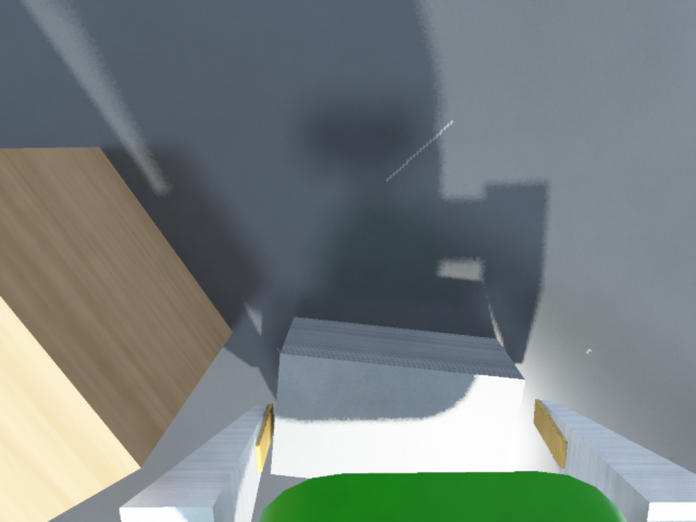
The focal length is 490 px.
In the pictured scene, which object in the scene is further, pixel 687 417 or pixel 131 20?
pixel 687 417

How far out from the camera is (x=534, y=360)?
0.14 meters

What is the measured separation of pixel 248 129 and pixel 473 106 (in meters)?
0.06

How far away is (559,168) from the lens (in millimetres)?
130

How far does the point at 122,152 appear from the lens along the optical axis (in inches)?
5.19

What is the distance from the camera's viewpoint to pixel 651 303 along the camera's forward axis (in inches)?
5.43

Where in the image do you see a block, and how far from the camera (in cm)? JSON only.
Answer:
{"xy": [392, 401], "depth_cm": 11.9}

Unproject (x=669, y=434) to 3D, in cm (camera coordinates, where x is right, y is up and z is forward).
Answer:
(9.7, -5.2, 14.7)

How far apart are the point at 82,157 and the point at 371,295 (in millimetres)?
83

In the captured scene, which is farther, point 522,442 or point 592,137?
point 522,442

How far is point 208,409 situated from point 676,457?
0.472 feet

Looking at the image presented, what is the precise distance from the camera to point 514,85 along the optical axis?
0.12 metres

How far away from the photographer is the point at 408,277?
0.453 feet

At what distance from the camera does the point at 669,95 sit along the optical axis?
125 millimetres

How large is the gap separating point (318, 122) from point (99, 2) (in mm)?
62

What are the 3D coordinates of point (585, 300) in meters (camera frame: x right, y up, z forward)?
(0.067, -0.011, 0.138)

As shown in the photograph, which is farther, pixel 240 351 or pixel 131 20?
pixel 240 351

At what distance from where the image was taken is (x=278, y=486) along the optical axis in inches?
6.11
